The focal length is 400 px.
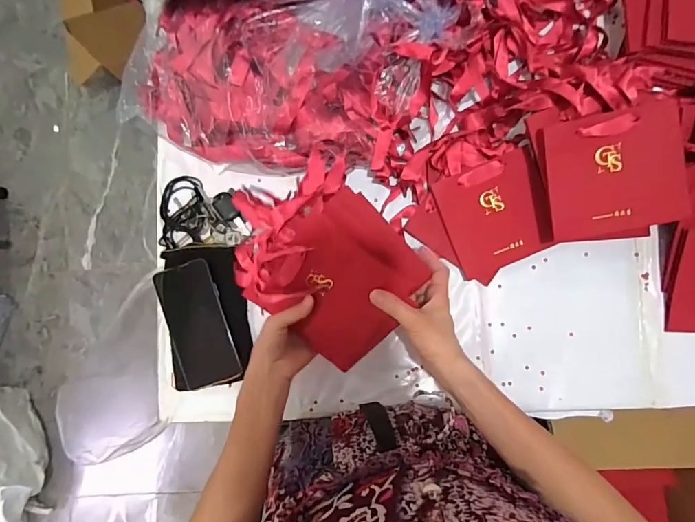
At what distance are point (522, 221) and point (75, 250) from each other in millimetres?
1531

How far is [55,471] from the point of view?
1386mm

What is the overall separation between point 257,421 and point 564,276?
442mm

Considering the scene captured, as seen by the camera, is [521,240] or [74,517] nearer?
[521,240]

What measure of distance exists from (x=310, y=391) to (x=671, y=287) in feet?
1.642

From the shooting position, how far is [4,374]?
1509 millimetres

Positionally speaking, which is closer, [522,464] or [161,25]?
[522,464]

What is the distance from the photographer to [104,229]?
1.447 metres

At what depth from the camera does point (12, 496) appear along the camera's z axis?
49.74 inches

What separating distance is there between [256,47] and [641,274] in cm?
59.9

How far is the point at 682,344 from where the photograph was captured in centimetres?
52.0

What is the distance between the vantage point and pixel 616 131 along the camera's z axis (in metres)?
0.455

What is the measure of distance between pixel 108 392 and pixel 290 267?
1.532 feet

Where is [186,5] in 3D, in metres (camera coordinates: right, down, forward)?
(-0.218, -0.345, 0.547)

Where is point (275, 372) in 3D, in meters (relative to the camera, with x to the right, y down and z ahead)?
(-0.084, 0.130, 0.467)

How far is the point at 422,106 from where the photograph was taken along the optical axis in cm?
56.6

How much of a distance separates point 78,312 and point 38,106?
2.456 ft

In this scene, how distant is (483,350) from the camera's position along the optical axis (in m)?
0.541

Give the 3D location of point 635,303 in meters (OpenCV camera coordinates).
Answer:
(0.394, 0.058, 0.538)

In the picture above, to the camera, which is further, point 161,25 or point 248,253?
point 161,25

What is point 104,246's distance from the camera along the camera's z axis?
144.9 cm

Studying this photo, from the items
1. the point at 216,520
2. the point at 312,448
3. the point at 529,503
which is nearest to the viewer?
the point at 529,503

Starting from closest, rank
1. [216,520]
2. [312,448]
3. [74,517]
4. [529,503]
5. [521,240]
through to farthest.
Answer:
[529,503]
[216,520]
[312,448]
[521,240]
[74,517]
